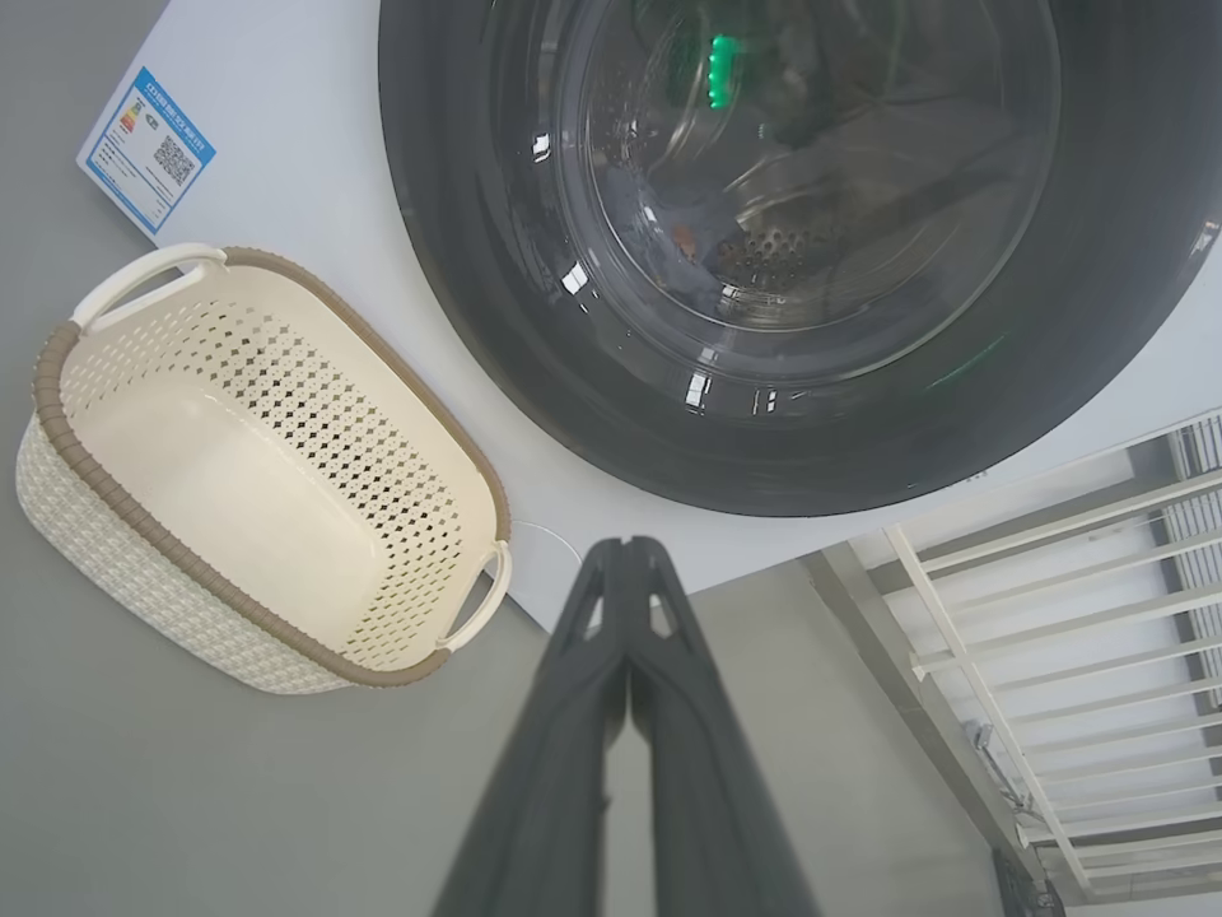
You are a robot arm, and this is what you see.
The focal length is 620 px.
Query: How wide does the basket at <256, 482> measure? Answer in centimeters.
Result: roughly 27.6 cm
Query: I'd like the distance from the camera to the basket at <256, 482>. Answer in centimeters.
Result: roughly 47.8 cm
